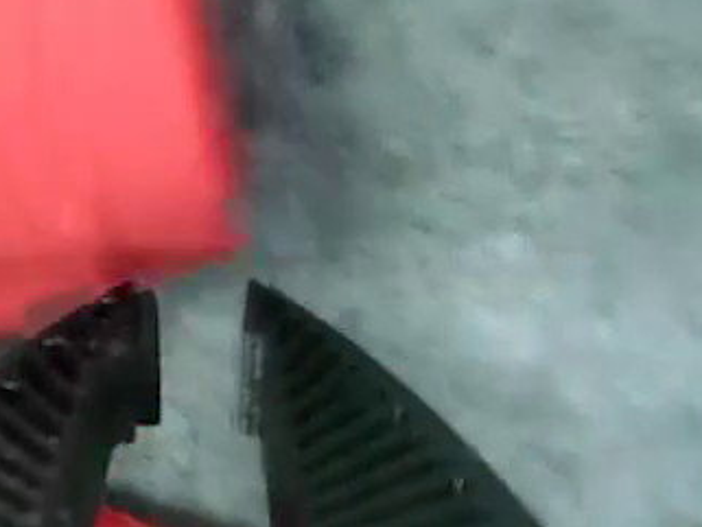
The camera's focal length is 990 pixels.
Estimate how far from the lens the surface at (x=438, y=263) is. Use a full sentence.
The surface at (x=438, y=263) is at a depth of 0.152 m.
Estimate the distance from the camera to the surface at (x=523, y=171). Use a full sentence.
The picture puts the surface at (x=523, y=171) at a depth of 0.146 m.
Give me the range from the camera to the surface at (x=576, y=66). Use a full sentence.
The camera sees the surface at (x=576, y=66) at a depth of 0.141 m.
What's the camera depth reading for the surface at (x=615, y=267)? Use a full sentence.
Measured from the camera, the surface at (x=615, y=267) is 0.152 m away.
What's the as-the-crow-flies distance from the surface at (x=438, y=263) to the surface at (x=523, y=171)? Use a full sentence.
Taking depth into account, the surface at (x=438, y=263) and the surface at (x=523, y=171) are 0.019 m apart.
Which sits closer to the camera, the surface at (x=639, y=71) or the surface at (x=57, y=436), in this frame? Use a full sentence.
Comparing the surface at (x=639, y=71) with the surface at (x=57, y=436), the nearer to the camera is the surface at (x=57, y=436).
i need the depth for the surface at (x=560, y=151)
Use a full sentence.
The surface at (x=560, y=151) appears at a camera distance of 0.145 m.
